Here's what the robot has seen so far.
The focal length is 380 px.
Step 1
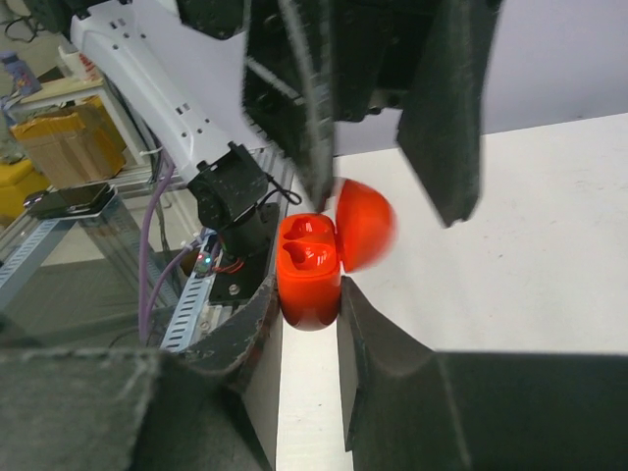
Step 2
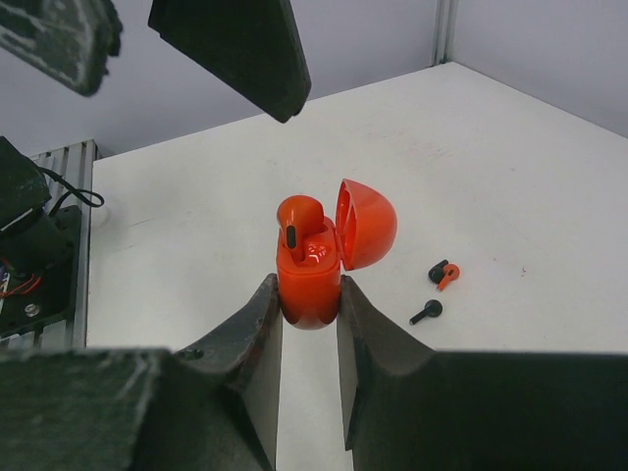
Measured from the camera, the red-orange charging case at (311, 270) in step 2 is 11 centimeters away.
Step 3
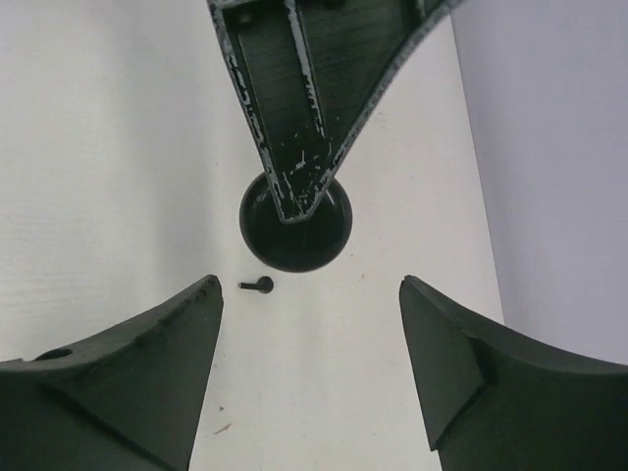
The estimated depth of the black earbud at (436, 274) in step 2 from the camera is 37 centimeters.
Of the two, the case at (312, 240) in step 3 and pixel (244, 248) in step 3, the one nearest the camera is the case at (312, 240) in step 3.
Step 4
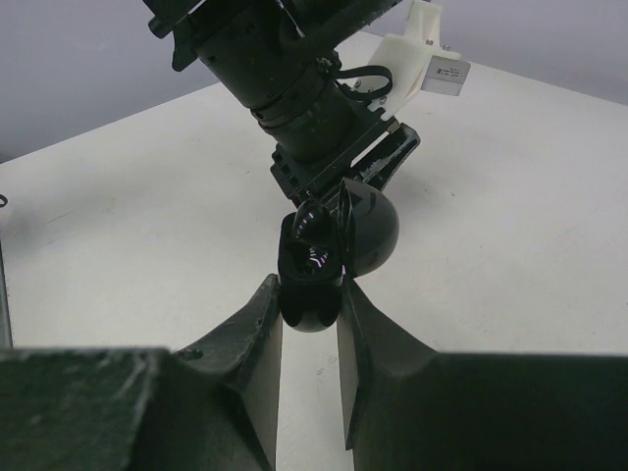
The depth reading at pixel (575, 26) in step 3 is 56 centimeters.
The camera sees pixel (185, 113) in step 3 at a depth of 36 centimeters.
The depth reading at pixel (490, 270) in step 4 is 32 centimeters.
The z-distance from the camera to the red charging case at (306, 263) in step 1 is 12 centimeters.
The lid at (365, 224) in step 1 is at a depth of 11 centimeters.
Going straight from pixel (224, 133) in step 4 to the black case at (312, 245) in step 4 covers 46 centimeters.
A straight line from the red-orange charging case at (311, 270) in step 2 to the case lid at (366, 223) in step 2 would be 2 centimeters long.
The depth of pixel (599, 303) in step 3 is 52 centimeters.
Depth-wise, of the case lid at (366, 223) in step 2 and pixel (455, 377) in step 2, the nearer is pixel (455, 377) in step 2.
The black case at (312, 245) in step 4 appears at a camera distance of 12 centimeters.
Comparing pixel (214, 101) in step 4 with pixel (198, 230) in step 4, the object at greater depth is pixel (214, 101) in step 4.
